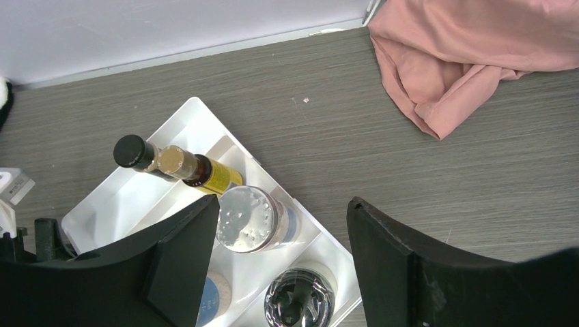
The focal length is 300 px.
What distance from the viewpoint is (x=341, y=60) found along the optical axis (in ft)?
1.422

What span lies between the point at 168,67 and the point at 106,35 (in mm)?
102

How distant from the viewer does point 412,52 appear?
384mm

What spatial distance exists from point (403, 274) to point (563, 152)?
0.407m

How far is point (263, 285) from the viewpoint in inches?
14.92

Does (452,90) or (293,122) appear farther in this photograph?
(293,122)

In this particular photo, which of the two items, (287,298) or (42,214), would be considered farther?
(42,214)

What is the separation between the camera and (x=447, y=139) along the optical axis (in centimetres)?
37.8

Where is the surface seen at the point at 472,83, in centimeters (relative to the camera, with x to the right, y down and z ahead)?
(21.7, -9.8, 34.0)

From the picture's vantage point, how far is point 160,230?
0.097m

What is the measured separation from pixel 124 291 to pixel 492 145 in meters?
0.424

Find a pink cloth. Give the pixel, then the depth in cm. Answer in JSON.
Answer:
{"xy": [478, 55], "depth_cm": 33.9}

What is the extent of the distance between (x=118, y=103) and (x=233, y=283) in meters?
0.355

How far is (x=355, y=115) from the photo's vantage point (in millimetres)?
410

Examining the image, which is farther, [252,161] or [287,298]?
[252,161]

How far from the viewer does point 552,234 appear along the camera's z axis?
0.332 metres

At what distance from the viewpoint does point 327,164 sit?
0.402 metres

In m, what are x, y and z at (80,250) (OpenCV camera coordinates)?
(-0.283, 0.115, 0.402)
